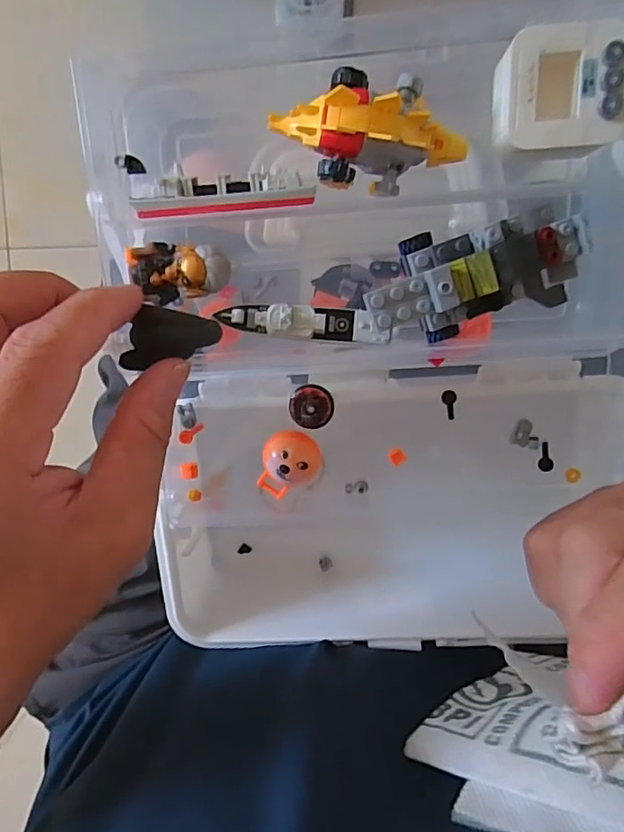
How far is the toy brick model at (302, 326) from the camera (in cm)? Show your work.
Edges: (212, 316), (392, 330)
Physical span ≈ 7.8 cm
Apparent span = √((392 − 212)² + (330 − 316)²) = 181 px
Focal length ≈ 540 px
Distance from the camera = focal length × physical span ÷ apparent span = 540 × 7.8 ÷ 181 = 23.3 cm
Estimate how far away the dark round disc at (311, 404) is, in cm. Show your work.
Edges: (288, 407), (334, 407)
Physical span ≈ 2.4 cm
Apparent span = 334 − 288 = 46 px
Distance from the camera = focal length × physical span ÷ apparent span = 540 × 2.4 ÷ 46 = 28.2 cm
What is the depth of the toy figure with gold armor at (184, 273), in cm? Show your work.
Edges: (129, 280), (227, 258)
Physical span ≈ 4.2 cm
Apparent span = √((227 − 129)² + (280 − 258)²) = 100 px
Distance from the camera = focal length × physical span ÷ apparent span = 540 × 4.2 ÷ 100 = 22.7 cm
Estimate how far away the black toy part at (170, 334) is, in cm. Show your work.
Edges: (129, 338), (221, 338)
Physical span ≈ 3.9 cm
Apparent span = 221 − 129 = 92 px
Distance from the camera = focal length × physical span ÷ apparent span = 540 × 3.9 ÷ 92 = 22.9 cm
